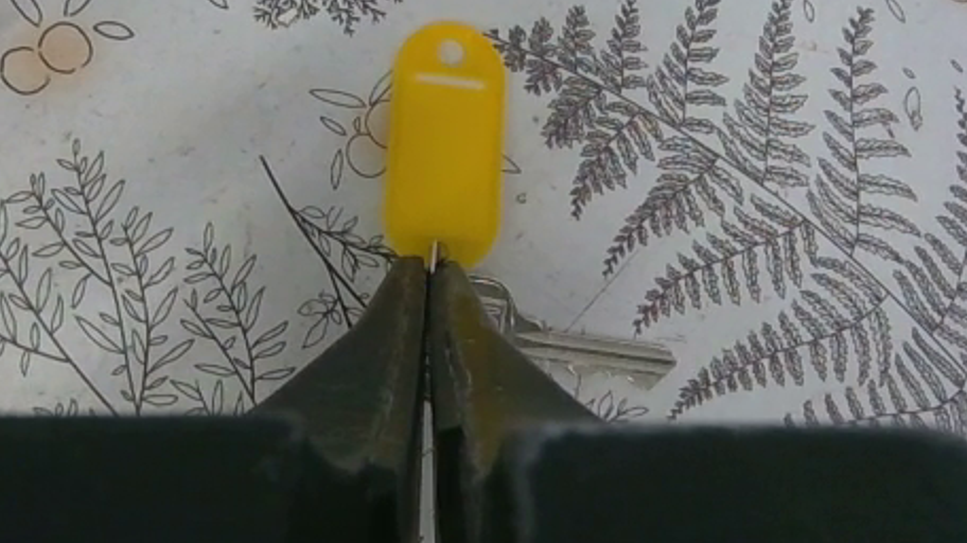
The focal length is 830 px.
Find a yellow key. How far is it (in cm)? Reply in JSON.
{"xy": [446, 147], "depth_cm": 15.4}
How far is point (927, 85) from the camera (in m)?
0.185
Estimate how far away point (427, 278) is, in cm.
13.6
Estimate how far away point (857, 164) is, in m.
0.178
